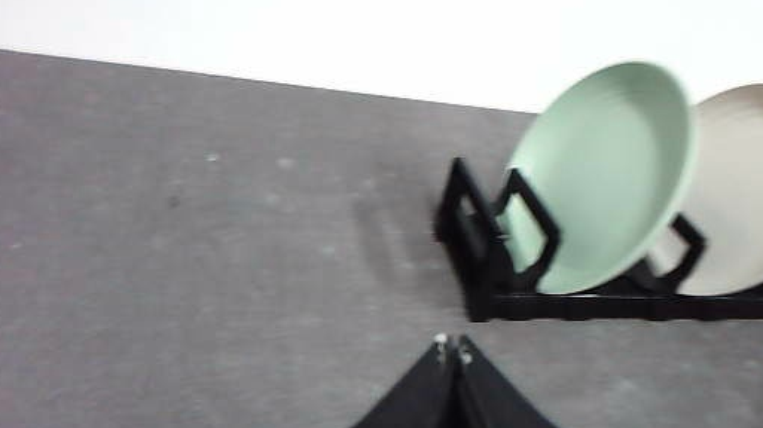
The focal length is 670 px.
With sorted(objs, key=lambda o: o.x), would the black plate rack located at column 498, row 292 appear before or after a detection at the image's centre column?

after

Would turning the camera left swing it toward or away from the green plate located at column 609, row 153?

away from

